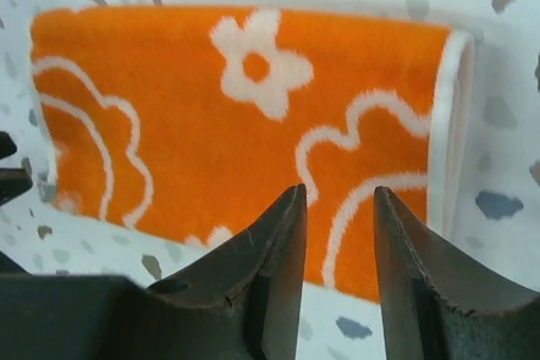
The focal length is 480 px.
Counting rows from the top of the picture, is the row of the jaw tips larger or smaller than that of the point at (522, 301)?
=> smaller
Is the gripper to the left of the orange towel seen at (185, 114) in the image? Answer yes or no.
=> no
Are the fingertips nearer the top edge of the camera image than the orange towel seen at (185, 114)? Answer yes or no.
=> no
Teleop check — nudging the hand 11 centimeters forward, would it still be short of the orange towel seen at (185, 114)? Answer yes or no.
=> no
